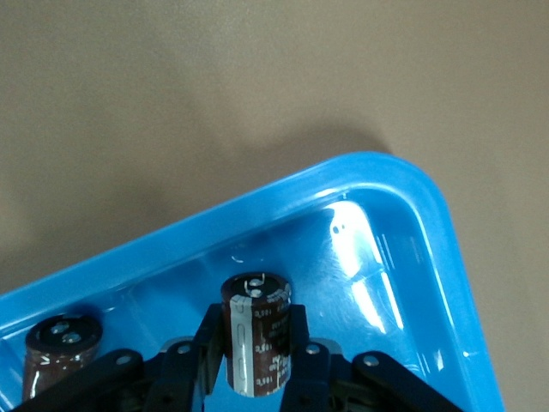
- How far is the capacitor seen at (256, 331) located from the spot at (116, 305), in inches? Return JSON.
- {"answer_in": 3}
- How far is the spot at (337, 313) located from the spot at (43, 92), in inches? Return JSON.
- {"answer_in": 7}
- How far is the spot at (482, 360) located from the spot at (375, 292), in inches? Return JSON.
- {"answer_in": 2}
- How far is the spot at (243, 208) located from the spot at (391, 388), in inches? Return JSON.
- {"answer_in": 3}
